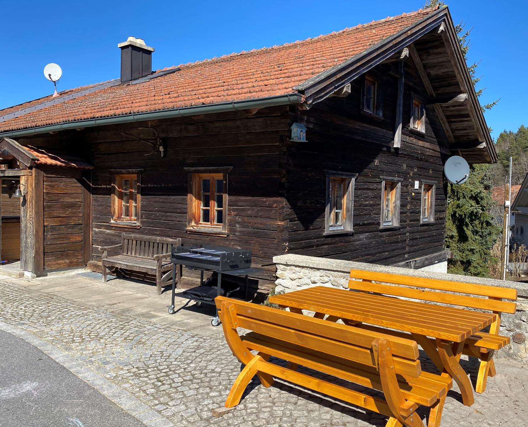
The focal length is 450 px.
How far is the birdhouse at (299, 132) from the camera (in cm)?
727.3
